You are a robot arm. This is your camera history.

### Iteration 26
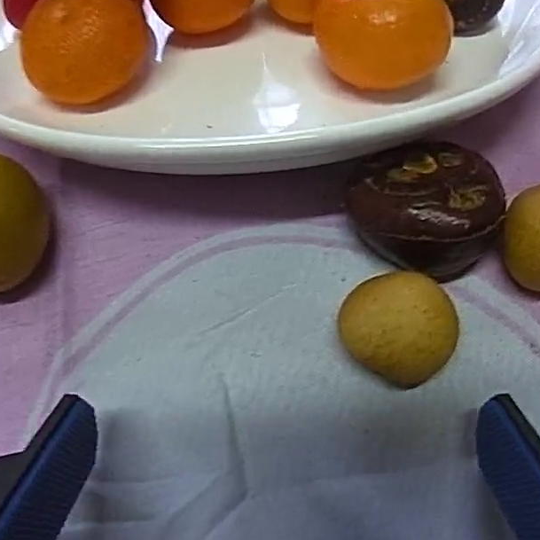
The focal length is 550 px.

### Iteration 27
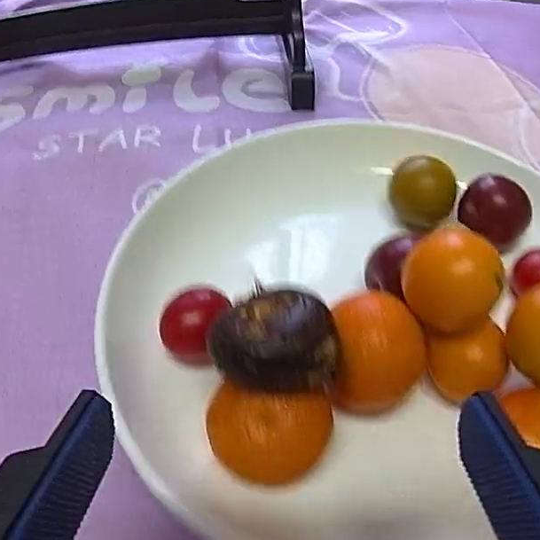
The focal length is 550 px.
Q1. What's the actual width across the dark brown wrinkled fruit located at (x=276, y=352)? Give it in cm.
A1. About 4cm.

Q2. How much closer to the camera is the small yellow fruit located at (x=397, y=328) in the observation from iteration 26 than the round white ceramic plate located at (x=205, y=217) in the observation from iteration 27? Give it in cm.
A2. 15cm.

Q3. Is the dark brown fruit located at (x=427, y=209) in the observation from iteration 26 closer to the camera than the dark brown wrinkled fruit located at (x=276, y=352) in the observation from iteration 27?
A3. Yes.

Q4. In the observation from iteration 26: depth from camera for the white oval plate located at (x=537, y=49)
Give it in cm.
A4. About 14cm.

